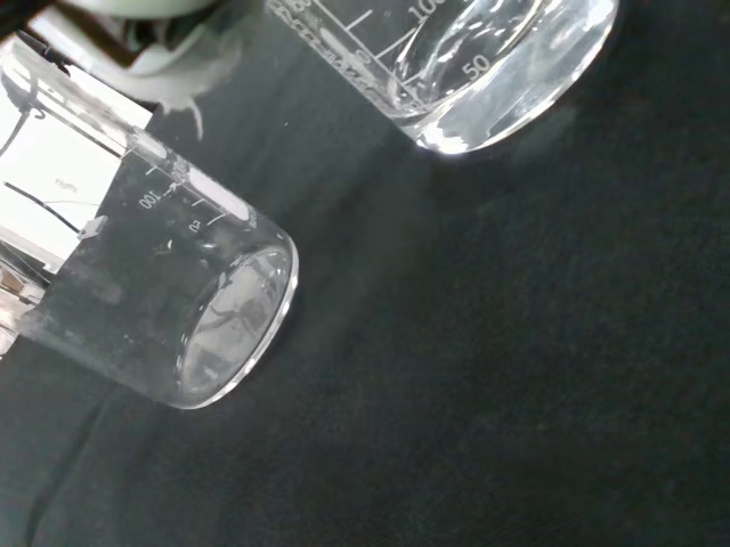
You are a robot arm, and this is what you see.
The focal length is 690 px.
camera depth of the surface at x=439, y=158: 183mm
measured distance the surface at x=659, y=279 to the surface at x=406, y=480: 57mm
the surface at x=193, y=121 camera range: 416mm
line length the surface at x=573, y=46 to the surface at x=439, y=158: 44mm
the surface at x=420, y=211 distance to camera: 175mm
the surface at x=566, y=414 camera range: 111mm
